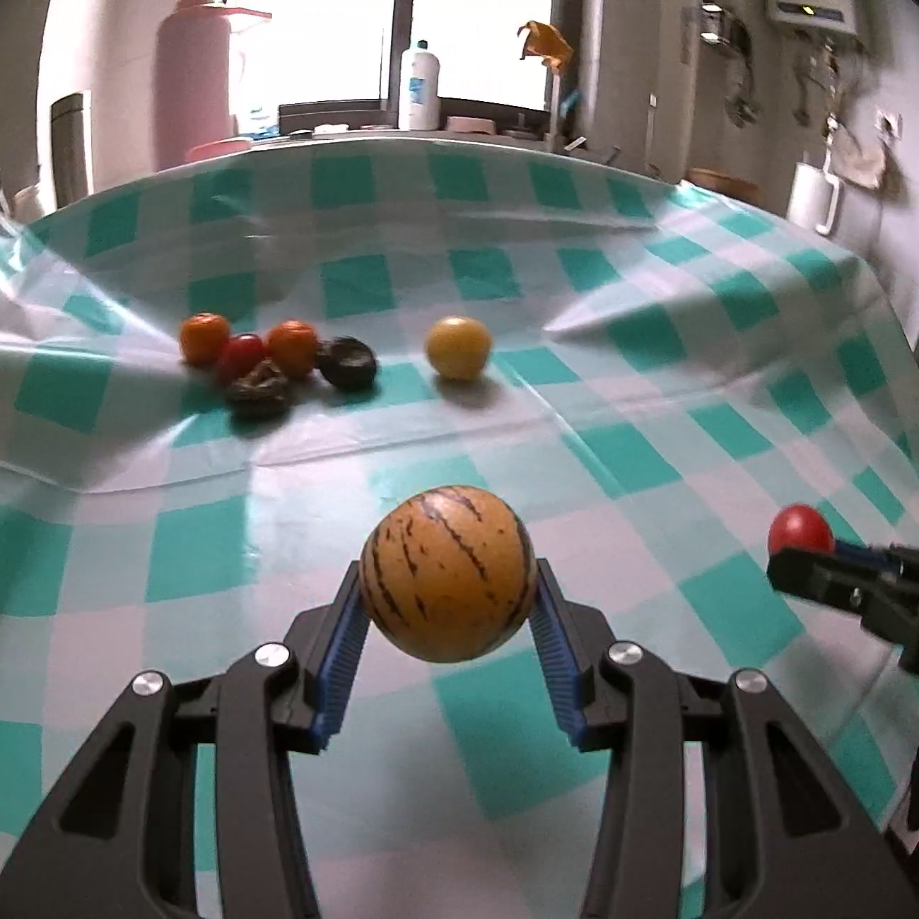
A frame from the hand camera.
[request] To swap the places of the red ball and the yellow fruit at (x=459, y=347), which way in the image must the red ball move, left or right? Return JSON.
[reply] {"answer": "left"}
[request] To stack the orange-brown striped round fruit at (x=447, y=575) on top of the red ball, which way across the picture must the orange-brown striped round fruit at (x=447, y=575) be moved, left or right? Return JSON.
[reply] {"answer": "right"}
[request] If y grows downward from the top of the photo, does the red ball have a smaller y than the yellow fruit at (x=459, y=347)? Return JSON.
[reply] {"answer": "no"}
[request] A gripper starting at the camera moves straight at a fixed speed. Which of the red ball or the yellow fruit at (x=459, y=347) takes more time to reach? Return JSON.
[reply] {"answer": "the yellow fruit"}
